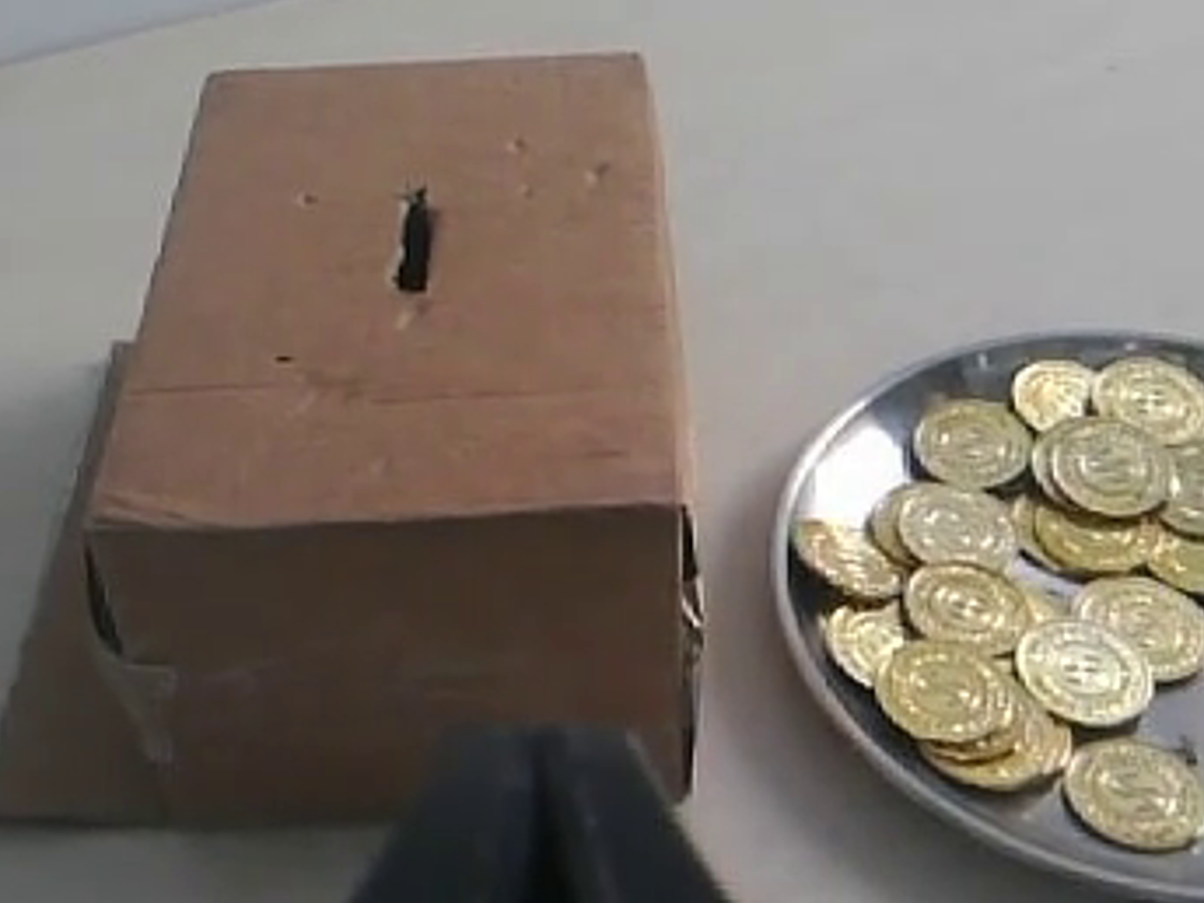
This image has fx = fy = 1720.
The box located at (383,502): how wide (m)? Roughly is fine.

about 0.13 m

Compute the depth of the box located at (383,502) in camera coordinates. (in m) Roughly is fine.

about 0.37 m

